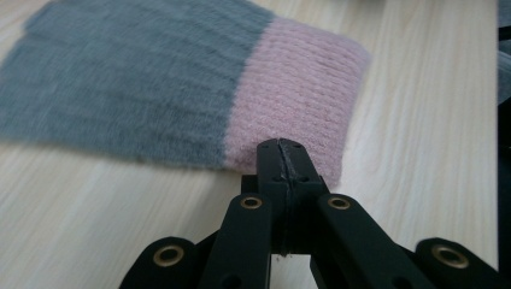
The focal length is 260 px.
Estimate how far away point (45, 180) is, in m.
0.104
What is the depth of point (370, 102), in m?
0.144
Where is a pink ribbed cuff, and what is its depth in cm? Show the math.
Position in the image: (300, 81)
Edges: (238, 89), (349, 116)
Size in pixels = √((349 - 238)² + (116 - 89)²) = 114 px
Actual size ≈ 6.0 cm
Distance from the camera = focal length · actual size / size in pixels = 260 · 6.0 / 114 = 13.7 cm
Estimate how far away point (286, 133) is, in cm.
11.7
